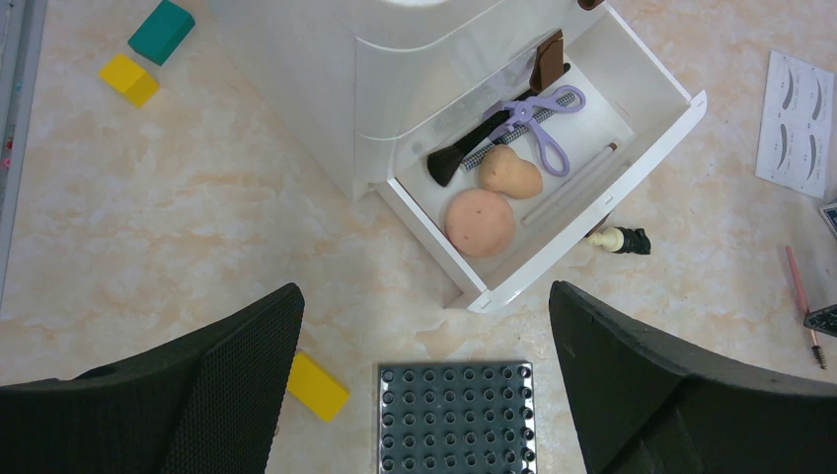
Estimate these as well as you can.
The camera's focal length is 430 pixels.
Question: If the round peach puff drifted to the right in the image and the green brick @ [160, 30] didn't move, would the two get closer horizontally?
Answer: No

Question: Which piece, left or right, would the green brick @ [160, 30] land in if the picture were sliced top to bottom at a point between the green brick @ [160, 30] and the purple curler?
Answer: Left

